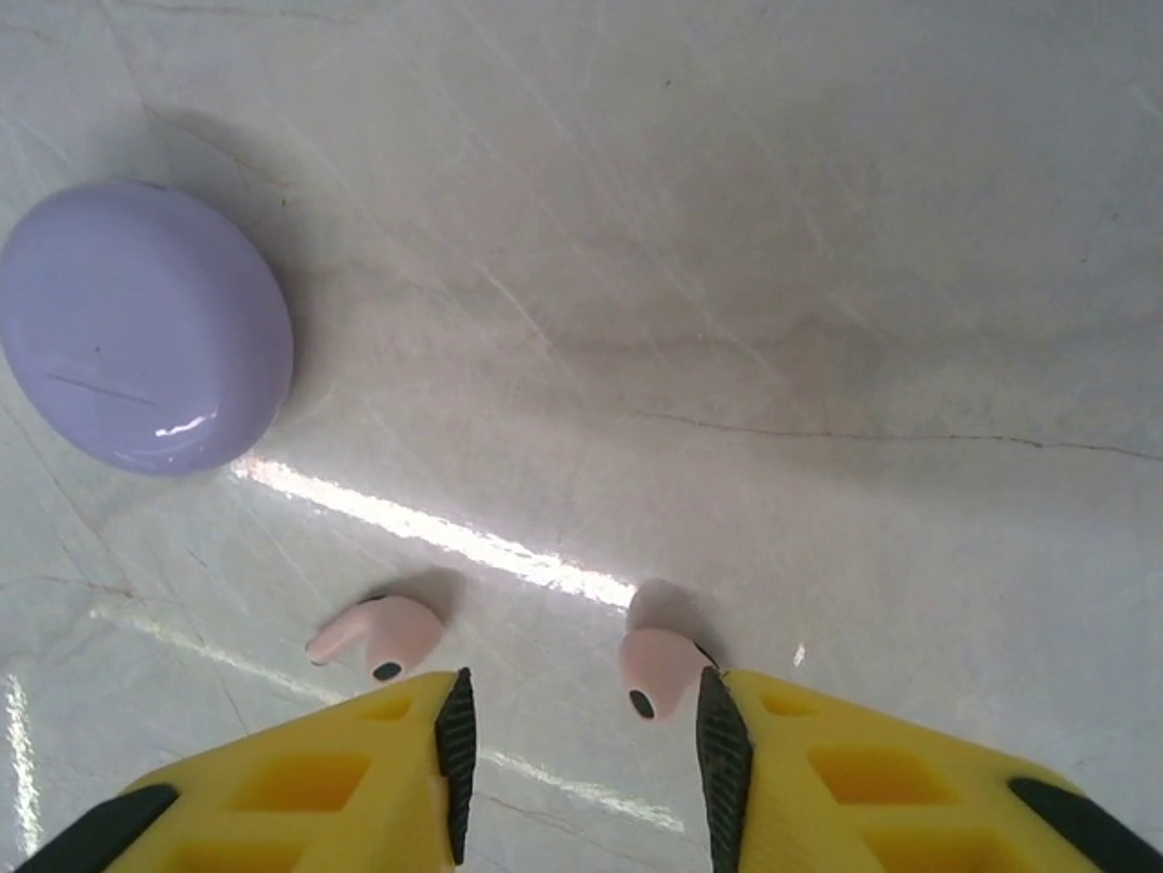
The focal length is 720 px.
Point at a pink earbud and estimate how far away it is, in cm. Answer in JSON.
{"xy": [658, 670], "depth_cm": 12.4}
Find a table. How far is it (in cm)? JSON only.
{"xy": [818, 273], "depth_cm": 10.6}
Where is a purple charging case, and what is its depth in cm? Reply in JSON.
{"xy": [142, 328], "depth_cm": 10.9}
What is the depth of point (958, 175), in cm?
9.8
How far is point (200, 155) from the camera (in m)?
0.119
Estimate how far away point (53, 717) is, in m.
0.179
